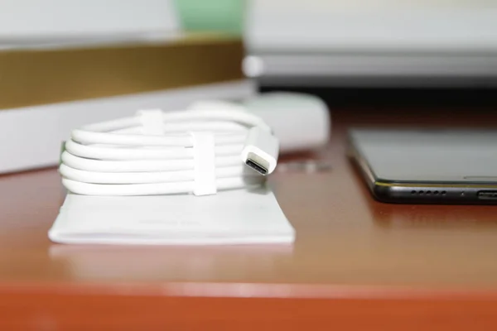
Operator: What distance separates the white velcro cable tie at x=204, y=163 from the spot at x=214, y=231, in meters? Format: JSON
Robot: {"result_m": 0.044}
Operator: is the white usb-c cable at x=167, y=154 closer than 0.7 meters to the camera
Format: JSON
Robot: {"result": true}
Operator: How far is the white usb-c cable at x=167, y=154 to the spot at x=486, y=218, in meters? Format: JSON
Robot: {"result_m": 0.107}
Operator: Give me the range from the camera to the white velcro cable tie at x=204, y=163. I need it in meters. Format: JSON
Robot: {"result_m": 0.325}
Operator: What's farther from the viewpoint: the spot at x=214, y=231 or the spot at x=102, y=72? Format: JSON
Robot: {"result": "spot at x=102, y=72"}
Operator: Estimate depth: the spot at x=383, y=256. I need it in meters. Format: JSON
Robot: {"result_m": 0.283}
